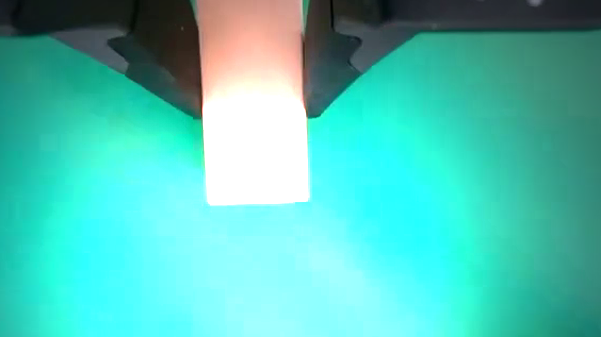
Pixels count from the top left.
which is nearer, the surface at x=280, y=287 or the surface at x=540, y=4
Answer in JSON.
{"value": "surface at x=540, y=4"}
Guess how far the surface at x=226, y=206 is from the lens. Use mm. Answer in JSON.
{"value_mm": 125}
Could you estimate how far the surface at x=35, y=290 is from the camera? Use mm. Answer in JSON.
{"value_mm": 115}
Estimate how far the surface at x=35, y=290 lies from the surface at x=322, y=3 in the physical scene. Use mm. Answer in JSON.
{"value_mm": 129}
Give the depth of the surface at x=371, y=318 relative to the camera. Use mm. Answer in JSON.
{"value_mm": 137}
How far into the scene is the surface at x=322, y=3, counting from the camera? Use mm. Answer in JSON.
{"value_mm": 73}
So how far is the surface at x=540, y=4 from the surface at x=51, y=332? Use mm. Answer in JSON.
{"value_mm": 156}
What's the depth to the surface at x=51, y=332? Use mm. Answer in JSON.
{"value_mm": 117}
